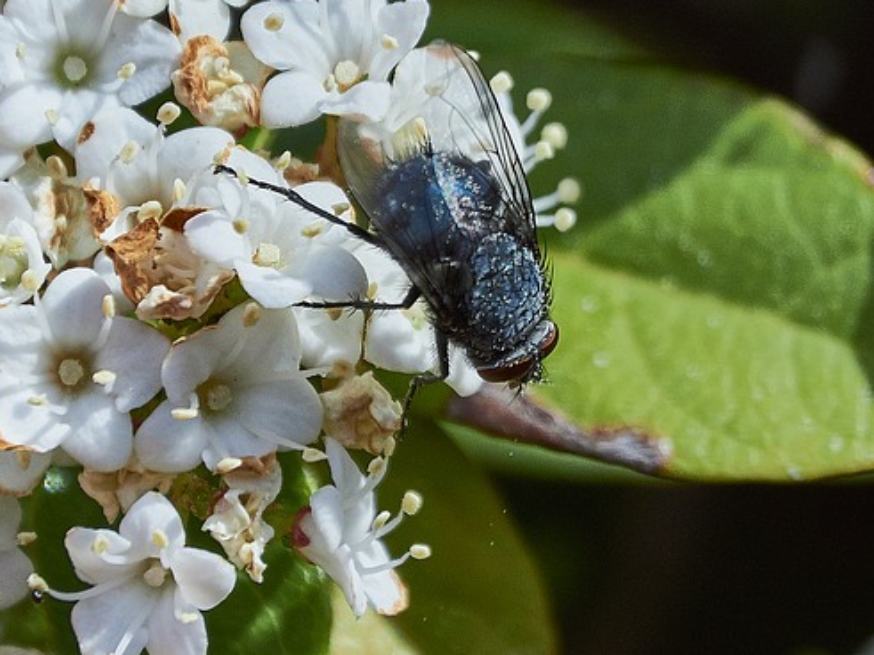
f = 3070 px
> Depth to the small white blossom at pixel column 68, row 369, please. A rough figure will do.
4 inches
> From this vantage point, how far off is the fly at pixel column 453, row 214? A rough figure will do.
4 inches
